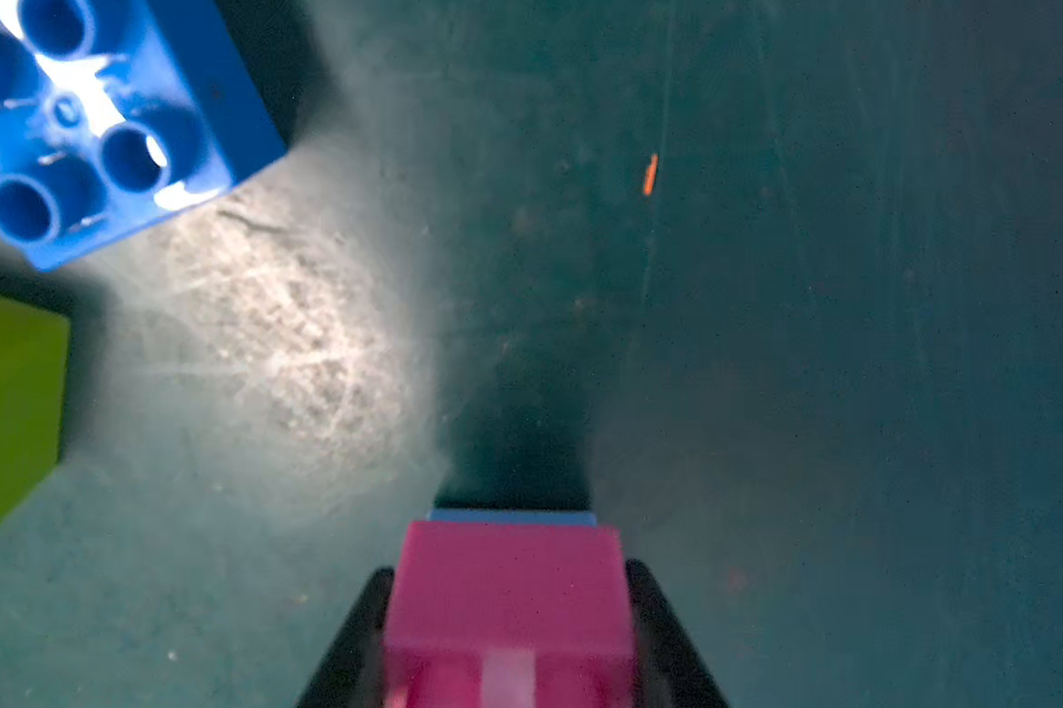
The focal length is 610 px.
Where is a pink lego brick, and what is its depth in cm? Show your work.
Location: (510, 631)
Endpoints: (385, 682), (633, 682)
Apparent span = 633 - 385 = 248 px
Real span ≈ 3.0 cm
Depth = focal length · real span / apparent span = 610 · 3.0 / 248 = 7.4 cm
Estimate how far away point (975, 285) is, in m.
0.104
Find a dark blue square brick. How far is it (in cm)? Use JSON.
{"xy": [78, 73], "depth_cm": 7.6}
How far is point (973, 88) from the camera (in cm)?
9.4
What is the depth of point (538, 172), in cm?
9.9
